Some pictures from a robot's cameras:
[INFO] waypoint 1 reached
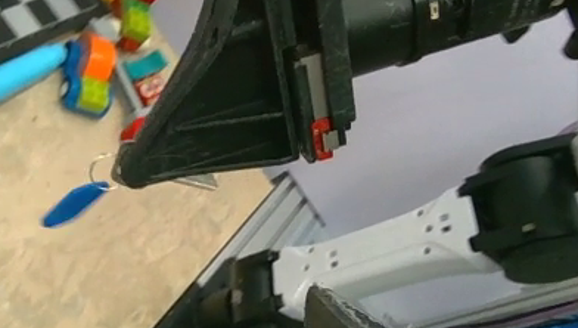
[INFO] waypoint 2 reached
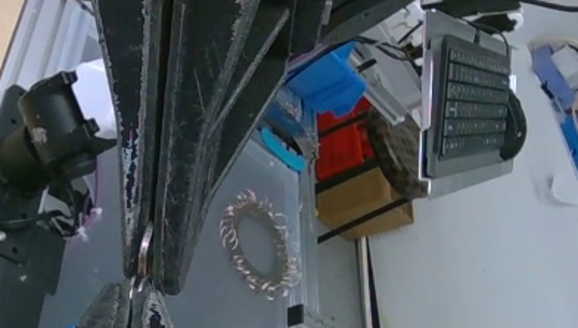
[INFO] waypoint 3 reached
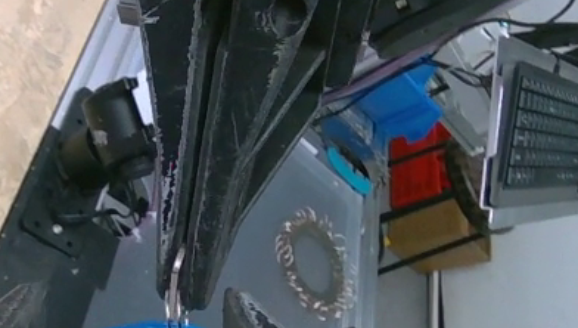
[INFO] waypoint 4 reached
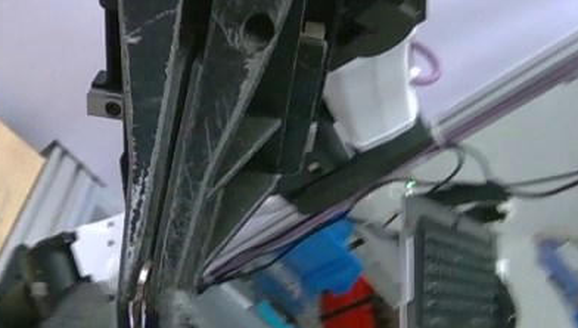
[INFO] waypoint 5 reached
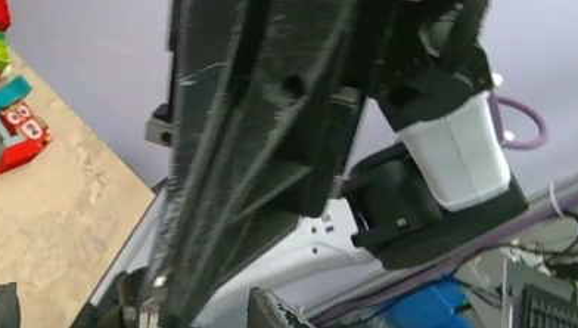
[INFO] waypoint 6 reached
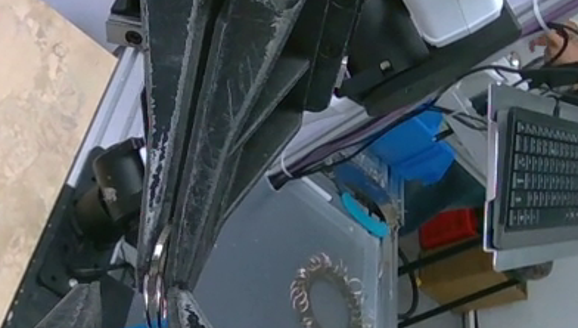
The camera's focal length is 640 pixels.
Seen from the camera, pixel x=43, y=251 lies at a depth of 63.1cm.
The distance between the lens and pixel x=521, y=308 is 293.5cm.
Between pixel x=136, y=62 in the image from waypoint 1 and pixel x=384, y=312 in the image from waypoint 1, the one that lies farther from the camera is pixel x=384, y=312 in the image from waypoint 1.
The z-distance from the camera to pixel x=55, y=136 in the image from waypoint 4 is 85.1cm.
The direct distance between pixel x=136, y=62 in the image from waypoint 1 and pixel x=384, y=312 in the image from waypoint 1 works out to 52.7cm.
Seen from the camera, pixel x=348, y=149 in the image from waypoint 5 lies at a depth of 23.4cm.
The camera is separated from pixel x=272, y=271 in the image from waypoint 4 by 121.5cm.
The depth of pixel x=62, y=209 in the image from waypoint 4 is 80.9cm.
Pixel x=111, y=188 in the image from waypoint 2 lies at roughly 73.0cm from the camera.
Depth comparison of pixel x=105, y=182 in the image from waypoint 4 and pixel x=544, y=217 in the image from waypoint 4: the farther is pixel x=544, y=217 in the image from waypoint 4.
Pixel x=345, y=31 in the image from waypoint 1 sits 26.0cm from the camera.
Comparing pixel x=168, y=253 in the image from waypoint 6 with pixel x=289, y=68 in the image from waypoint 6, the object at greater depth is pixel x=289, y=68 in the image from waypoint 6.
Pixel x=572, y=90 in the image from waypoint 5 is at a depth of 77.7cm.
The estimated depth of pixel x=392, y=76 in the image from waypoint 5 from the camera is 32.2cm.
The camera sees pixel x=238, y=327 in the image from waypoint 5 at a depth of 90.2cm.
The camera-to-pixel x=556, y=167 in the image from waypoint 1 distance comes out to 51.1cm.
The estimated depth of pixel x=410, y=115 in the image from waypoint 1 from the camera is 85.5cm.
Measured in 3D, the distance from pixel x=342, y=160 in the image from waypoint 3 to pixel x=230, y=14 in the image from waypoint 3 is 99.7cm.
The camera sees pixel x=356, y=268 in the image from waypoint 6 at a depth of 105.3cm.
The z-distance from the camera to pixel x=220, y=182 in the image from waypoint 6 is 15.9cm.
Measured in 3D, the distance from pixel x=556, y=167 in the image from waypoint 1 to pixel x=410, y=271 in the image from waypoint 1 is 13.9cm.
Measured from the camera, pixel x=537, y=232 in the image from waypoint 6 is 78.6cm away.
